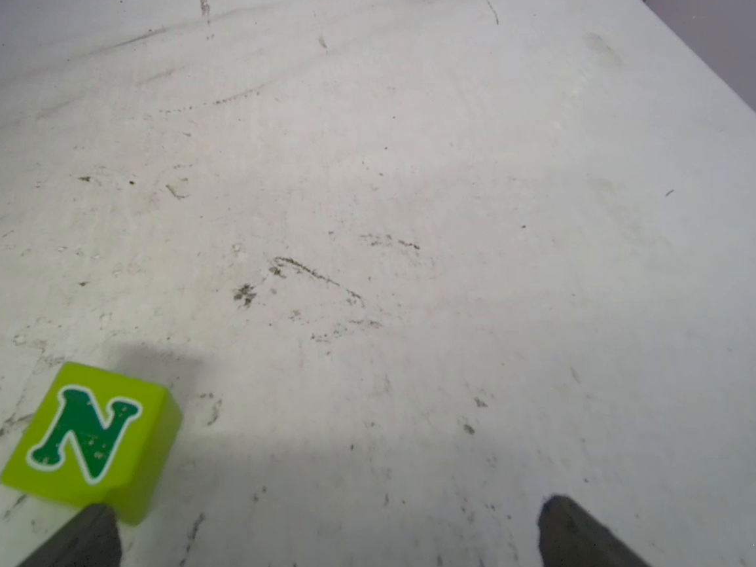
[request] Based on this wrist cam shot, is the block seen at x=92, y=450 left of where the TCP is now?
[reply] yes
